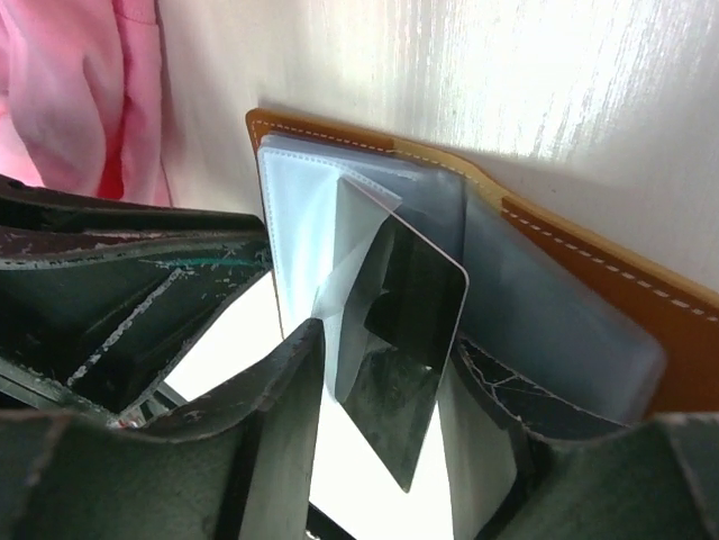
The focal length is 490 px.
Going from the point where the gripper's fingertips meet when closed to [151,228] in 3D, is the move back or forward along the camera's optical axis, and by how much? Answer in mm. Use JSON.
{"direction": "forward", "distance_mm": 22}

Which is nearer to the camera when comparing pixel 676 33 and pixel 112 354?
pixel 676 33

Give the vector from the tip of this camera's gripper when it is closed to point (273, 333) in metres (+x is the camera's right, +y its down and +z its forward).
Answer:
(-0.046, 0.013, 0.082)

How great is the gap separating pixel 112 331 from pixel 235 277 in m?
0.043

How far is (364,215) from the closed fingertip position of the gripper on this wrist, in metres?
0.036

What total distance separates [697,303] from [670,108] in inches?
1.63

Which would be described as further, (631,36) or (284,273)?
(284,273)

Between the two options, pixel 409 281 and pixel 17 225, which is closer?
pixel 409 281

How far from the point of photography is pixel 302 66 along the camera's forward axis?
0.469 feet

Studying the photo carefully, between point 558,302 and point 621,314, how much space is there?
0.014 m

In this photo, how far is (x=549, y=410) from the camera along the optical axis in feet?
0.251

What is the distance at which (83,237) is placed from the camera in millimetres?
146

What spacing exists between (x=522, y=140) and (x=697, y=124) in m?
0.034

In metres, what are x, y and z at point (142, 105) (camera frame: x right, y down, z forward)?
(-0.081, -0.061, 0.184)

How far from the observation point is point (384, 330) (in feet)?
0.458

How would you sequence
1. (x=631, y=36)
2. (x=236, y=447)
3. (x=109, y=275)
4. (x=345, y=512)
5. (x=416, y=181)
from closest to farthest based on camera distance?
(x=236, y=447)
(x=631, y=36)
(x=416, y=181)
(x=109, y=275)
(x=345, y=512)

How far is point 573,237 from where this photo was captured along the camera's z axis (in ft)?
0.365

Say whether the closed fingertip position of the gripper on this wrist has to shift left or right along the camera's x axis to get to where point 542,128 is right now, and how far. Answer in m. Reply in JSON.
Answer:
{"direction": "right", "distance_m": 0.034}

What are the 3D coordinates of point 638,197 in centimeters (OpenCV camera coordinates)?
(5.8, -1.5, 9.8)

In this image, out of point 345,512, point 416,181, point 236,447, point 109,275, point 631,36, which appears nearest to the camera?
point 236,447

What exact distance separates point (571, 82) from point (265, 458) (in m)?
0.091

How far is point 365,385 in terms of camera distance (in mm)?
154

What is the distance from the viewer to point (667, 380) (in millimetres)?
111

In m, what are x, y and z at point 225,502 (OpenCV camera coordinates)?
(-0.016, 0.028, 0.060)

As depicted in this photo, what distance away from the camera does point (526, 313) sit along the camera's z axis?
0.396ft

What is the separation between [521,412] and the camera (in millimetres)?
76

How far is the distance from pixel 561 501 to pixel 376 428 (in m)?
0.107
